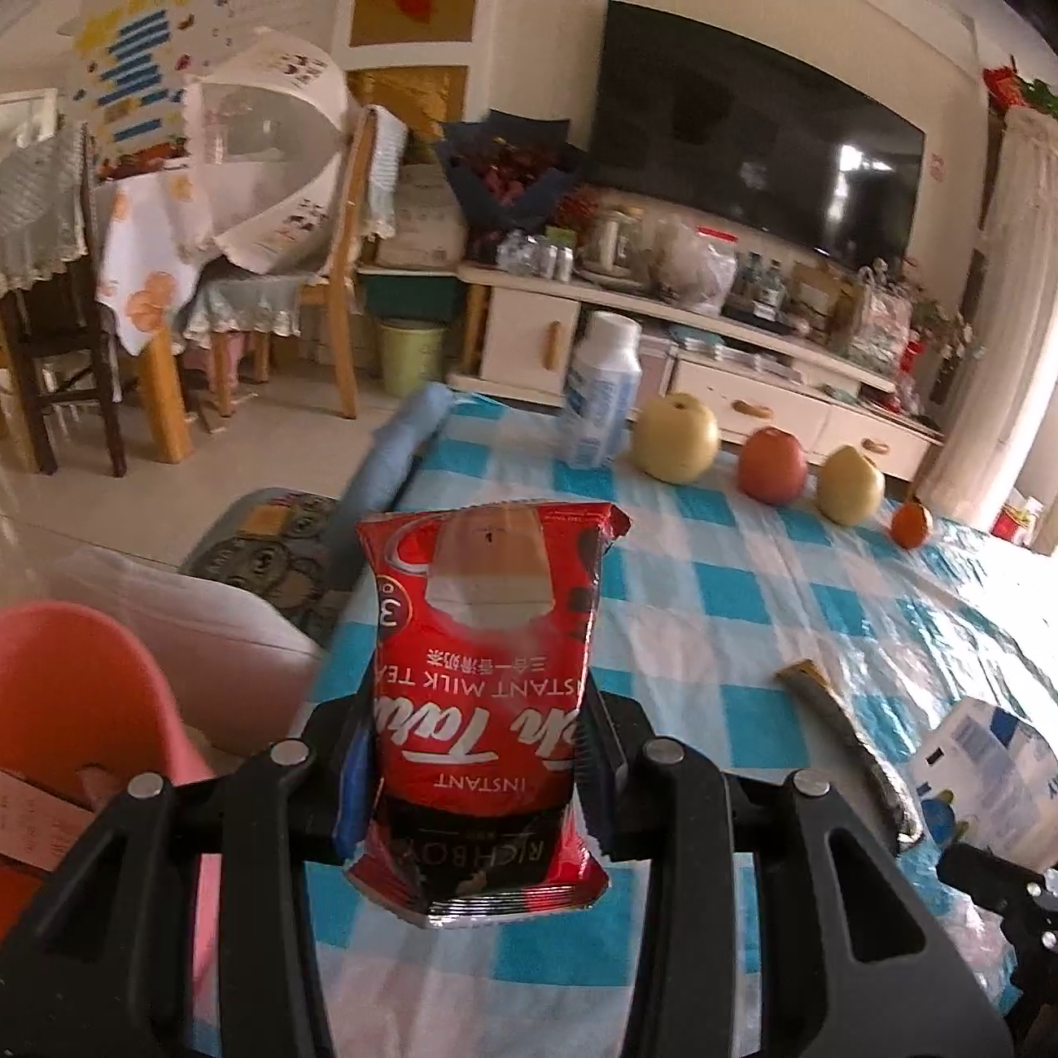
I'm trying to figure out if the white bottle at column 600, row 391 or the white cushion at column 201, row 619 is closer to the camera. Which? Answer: the white cushion
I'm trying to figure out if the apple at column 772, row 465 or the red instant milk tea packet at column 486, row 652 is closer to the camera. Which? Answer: the red instant milk tea packet
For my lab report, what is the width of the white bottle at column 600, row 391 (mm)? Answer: Maybe 60 mm.
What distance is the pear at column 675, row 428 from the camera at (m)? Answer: The depth is 0.399 m.
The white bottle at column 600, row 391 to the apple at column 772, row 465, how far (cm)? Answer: Roughly 18.1 cm.
